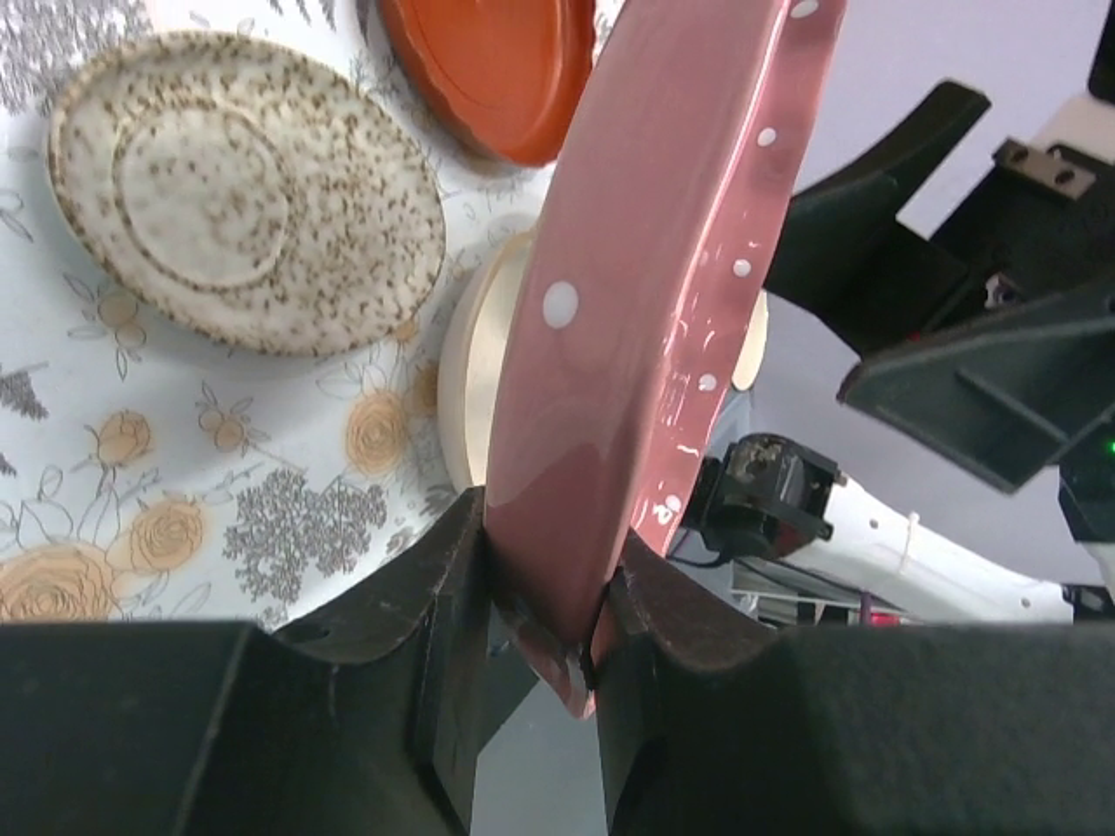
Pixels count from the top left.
(1) What's the speckled beige plate at (227,175)'s width? Use millimetres. Just the number.
Solution: 155
(2) Determine whether the pink plate at (683,152) or the speckled beige plate at (227,175) is closer to the camera.
Solution: pink plate
